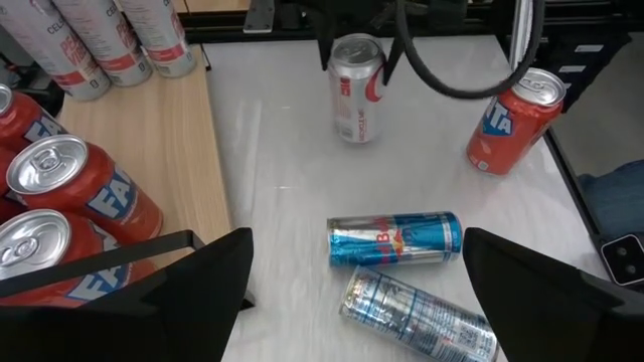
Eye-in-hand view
Q1. In this image, is the spot at <598, 136> over 100 in away from the camera?
A1. nope

Q2. Depth of the spot at <299, 236> from the viewer?
A2. 15.0 in

Q3. Which is the closer of the two, the spot at <467, 337> or the spot at <88, 68>?
A3. the spot at <467, 337>

Q4. Measure the spot at <433, 65> to the spot at <467, 337>, straight line.
A4. 16.6 in

Q5. Depth estimate for the spot at <247, 14>, please.
A5. 23.7 in

Q6. the depth at the spot at <433, 65>?
A6. 21.0 in

